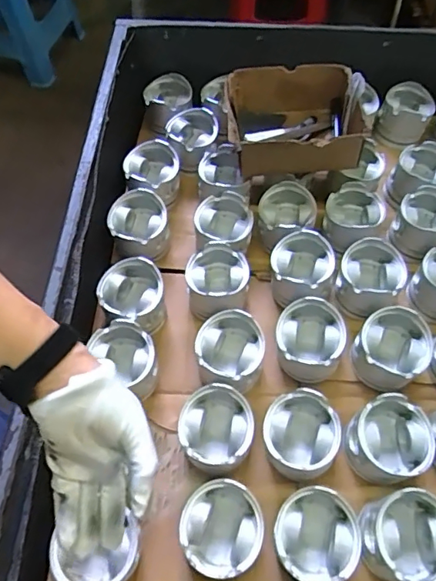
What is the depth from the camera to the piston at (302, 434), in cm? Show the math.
Edges: (302, 388), (302, 481)
Physical size across the line of sight: about 12.0 cm
Apparent size = 481 - 388 = 93 px
Focal length: about 500 px
Depth = focal length * physical size / apparent size = 500 * 12.0 / 93 = 64.5 cm
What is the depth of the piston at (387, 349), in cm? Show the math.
Edges: (391, 305), (391, 391)
Physical size across the line of sight: about 12.0 cm
Apparent size = 391 - 305 = 86 px
Depth = focal length * physical size / apparent size = 500 * 12.0 / 86 = 69.8 cm
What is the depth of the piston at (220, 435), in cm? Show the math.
Edges: (215, 383), (215, 476)
Physical size across the line of sight: about 11.9 cm
Apparent size = 476 - 383 = 93 px
Depth = focal length * physical size / apparent size = 500 * 11.9 / 93 = 64.0 cm
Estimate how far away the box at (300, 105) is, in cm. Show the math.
Edges: (227, 128), (369, 128)
Physical size across the line of sight: about 23.8 cm
Apparent size = 369 - 227 = 142 px
Depth = focal length * physical size / apparent size = 500 * 23.8 / 142 = 83.8 cm
